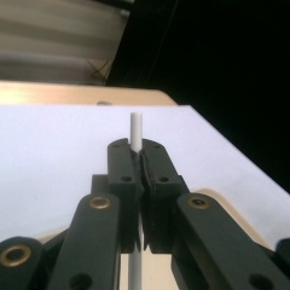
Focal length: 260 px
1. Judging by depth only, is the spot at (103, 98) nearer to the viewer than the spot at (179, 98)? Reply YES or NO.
YES.
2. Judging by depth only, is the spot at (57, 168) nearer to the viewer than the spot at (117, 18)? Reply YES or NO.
YES.
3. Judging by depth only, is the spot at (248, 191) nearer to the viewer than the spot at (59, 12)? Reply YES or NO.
YES.
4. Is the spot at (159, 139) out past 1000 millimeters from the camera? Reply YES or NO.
NO.
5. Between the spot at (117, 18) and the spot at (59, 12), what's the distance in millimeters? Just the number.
434
